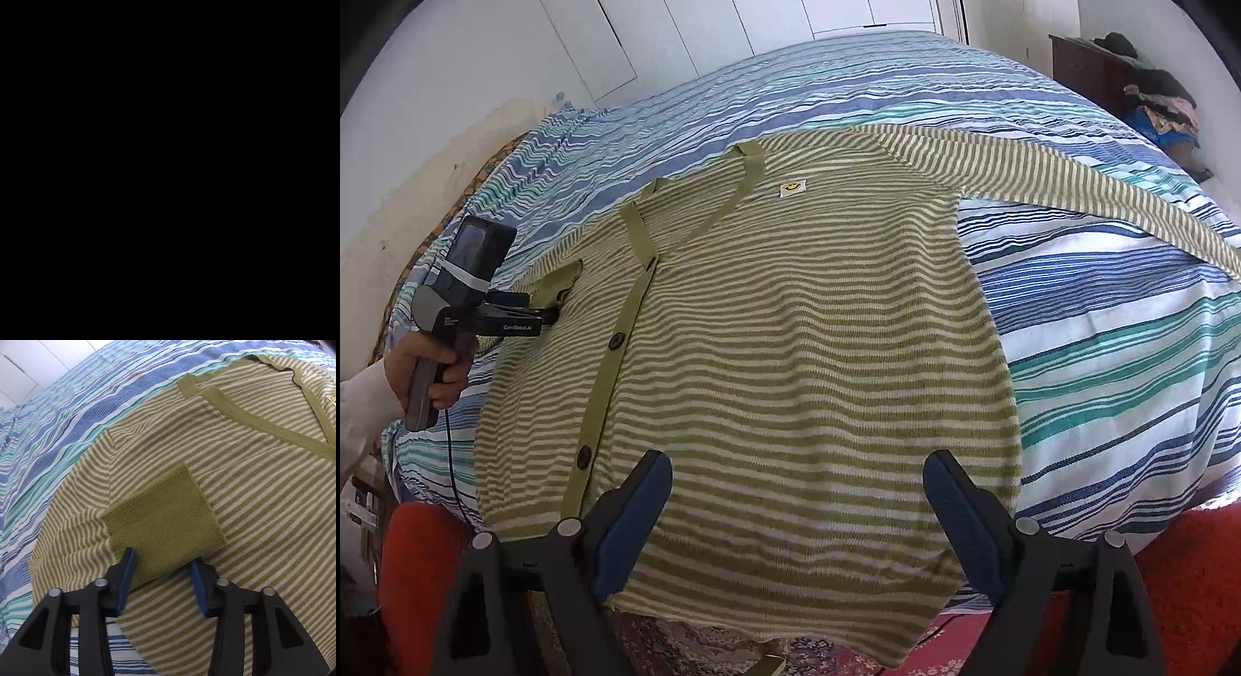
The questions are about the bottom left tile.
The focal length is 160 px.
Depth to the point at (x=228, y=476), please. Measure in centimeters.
11.7 cm
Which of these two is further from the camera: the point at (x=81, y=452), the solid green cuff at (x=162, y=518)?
the point at (x=81, y=452)
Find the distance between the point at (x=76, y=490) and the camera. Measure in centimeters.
17.2 cm
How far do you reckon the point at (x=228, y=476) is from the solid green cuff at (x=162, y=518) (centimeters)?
6.1 cm
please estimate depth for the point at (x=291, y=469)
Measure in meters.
0.098 m
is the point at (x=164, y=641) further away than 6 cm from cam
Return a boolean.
true
